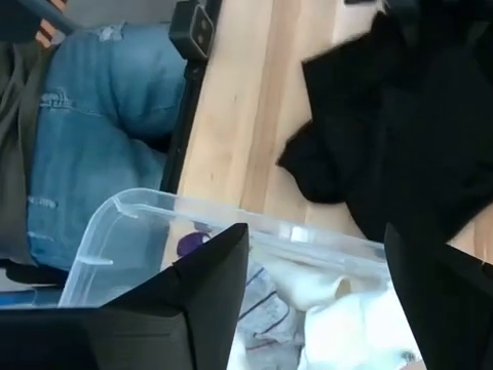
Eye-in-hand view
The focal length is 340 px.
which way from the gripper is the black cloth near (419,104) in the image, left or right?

right

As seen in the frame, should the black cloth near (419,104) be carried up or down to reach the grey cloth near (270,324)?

down

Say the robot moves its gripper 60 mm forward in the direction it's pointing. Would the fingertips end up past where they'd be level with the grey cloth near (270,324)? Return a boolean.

false

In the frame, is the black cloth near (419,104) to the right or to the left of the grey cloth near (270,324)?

right

